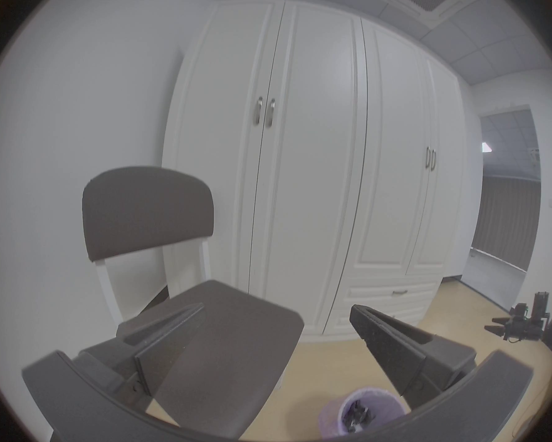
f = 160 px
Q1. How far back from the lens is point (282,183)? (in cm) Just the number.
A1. 57.3

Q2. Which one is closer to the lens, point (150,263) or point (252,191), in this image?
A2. point (252,191)

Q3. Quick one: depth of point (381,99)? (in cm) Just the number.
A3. 51.1

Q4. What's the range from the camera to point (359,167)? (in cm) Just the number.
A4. 56.9

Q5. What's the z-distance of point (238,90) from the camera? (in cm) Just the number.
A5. 50.0

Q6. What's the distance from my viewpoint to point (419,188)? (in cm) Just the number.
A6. 59.0

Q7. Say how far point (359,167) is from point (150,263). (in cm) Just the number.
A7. 113.6

